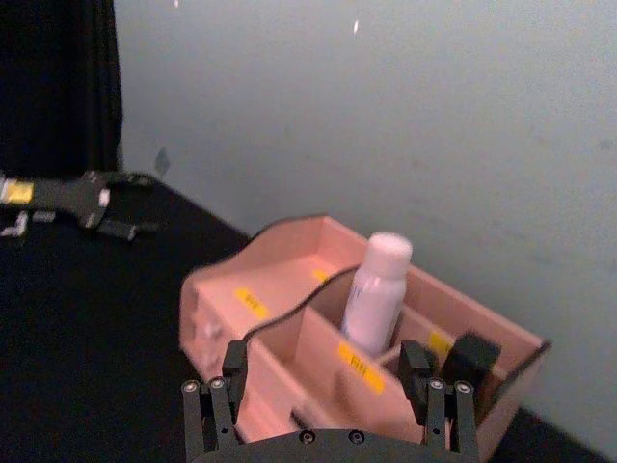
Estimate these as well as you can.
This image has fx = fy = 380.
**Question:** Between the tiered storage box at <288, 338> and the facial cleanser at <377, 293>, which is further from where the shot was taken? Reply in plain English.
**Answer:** For the facial cleanser at <377, 293> versus the tiered storage box at <288, 338>, the deeper object is the tiered storage box.

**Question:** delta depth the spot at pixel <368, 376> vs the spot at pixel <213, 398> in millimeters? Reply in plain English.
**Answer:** Relative to the camera, the spot at pixel <368, 376> is deeper than the spot at pixel <213, 398> by 165 millimetres.

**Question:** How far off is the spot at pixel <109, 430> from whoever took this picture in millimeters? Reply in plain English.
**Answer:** The spot at pixel <109, 430> lies at roughly 319 millimetres from the camera.

